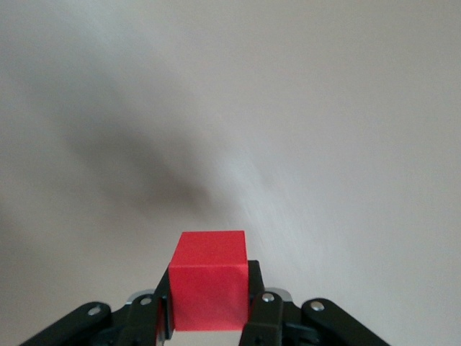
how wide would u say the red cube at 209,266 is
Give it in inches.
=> 1.4 in
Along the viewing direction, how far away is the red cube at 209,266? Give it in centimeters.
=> 12.2 cm
